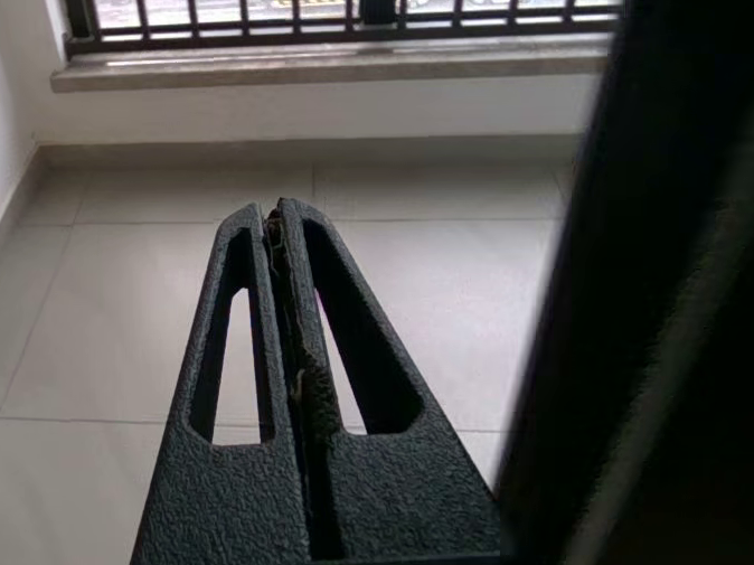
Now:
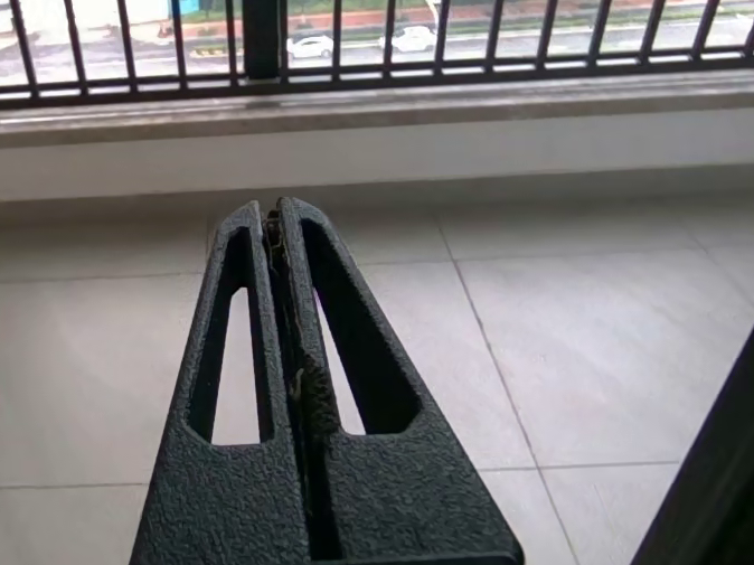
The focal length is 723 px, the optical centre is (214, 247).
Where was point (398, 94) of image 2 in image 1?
[522, 42]
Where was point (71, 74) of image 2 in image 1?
[183, 17]
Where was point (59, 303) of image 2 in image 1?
[166, 246]
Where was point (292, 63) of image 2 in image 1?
[411, 8]
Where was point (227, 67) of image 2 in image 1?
[343, 12]
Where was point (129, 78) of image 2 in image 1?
[241, 22]
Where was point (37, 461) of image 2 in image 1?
[148, 397]
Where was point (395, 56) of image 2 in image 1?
[522, 2]
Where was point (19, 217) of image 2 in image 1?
[125, 160]
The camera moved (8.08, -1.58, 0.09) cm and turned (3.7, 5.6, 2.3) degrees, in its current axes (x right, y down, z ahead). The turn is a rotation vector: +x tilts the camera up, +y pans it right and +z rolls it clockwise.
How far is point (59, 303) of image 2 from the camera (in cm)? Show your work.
Same point in image 1: (166, 246)
Lens distortion: small
Without the rotation = (166, 246) rotated by (-3.7, -5.6, -2.3) degrees = (95, 296)
Disparity in x = 95 - 59 = 36 px
Pixels from centre = 95 - 214 = -119 px
Depth = (focal length · move right - pixels from centre · move ahead) / disparity = (723 · 8.08 - (-119) · 0.09) / 36 = (5841.84 - (-10.71)) / 36 = 5852.55 / 36 = 162.6 cm
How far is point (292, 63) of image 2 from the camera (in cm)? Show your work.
Same point in image 1: (411, 8)
Lens distortion: small
Without the rotation = (411, 8) rotated by (-3.7, -5.6, -2.3) degrees = (325, 57)
Disparity in x = 325 - 292 = 33 px
Pixels from centre = 325 - 214 = 111 px
Depth = (focal length · move right - pixels from centre · move ahead) / disparity = (723 · 8.08 - 111 · 0.09) / 33 = (5841.84 - 9.99) / 33 = 5831.85 / 33 = 176.7 cm
